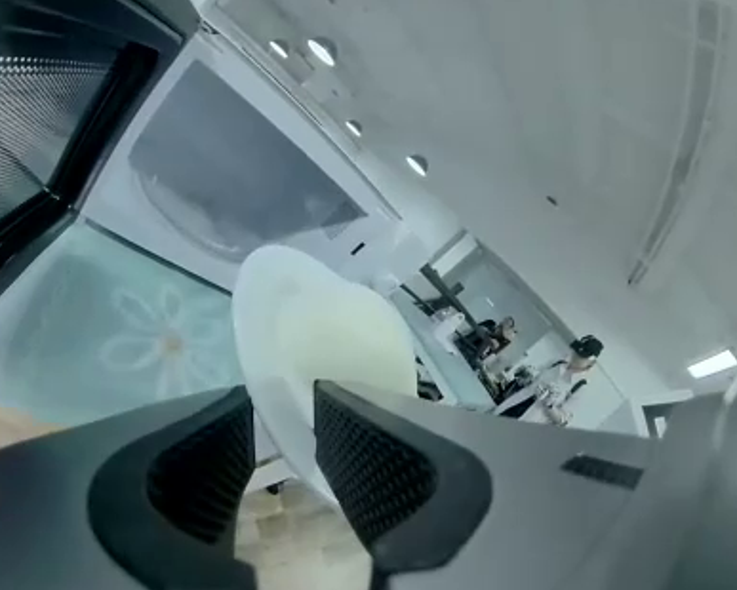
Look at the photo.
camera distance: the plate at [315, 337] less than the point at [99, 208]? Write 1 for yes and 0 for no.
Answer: 1
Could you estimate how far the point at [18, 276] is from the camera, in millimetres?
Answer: About 116 millimetres
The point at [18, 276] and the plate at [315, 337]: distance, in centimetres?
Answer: About 23.7 centimetres
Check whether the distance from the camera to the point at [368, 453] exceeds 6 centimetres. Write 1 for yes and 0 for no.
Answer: 1
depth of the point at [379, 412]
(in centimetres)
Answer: About 8.4 centimetres
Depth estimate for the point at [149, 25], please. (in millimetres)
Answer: About 84 millimetres
